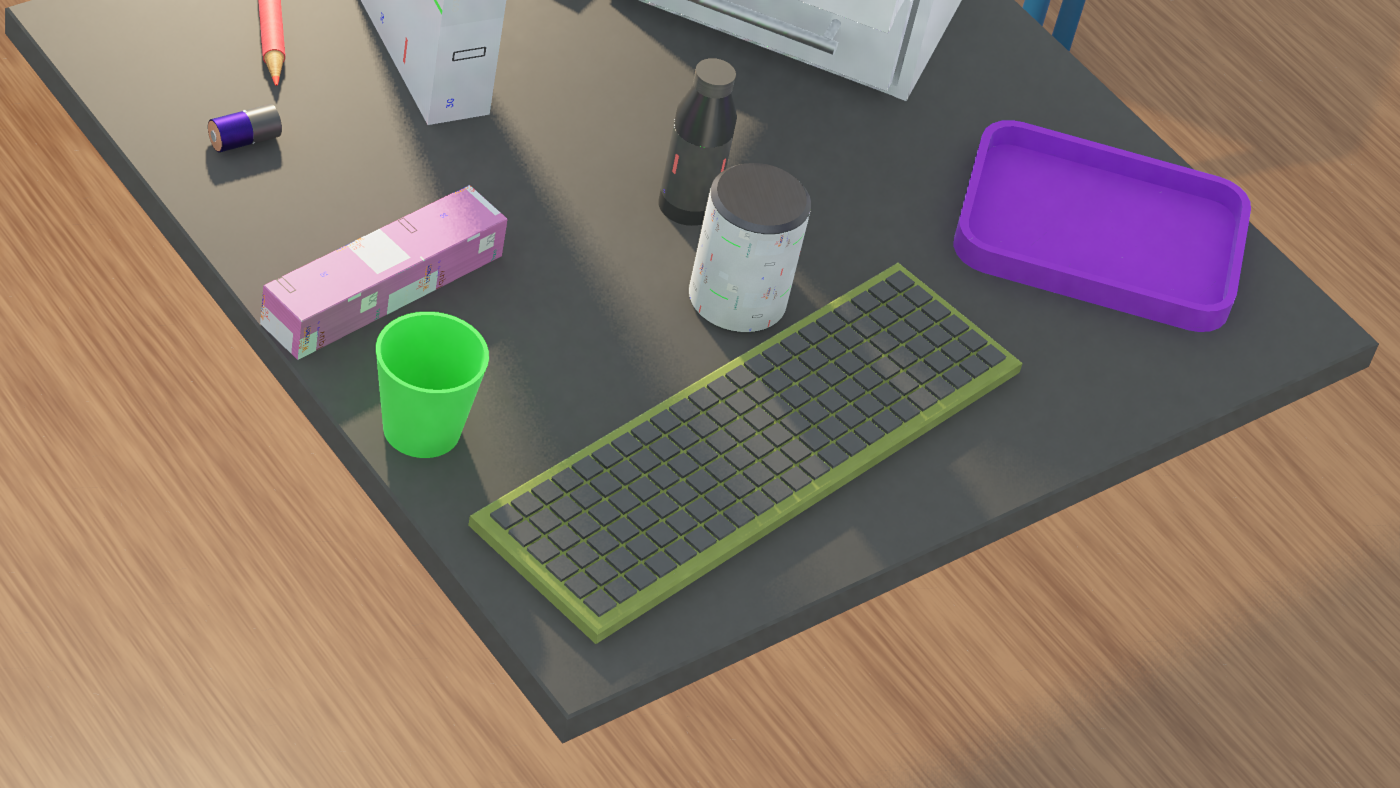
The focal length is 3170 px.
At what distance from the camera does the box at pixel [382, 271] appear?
2.28 m
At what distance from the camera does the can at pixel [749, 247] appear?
2.28 m
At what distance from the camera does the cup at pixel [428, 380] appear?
2.24 m
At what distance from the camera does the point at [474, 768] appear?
3.13 m
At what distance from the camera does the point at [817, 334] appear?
2.34 m
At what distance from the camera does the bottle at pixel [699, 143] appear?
2.36 m
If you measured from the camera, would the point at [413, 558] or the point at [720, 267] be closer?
the point at [720, 267]
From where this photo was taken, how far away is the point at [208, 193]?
2.36 m
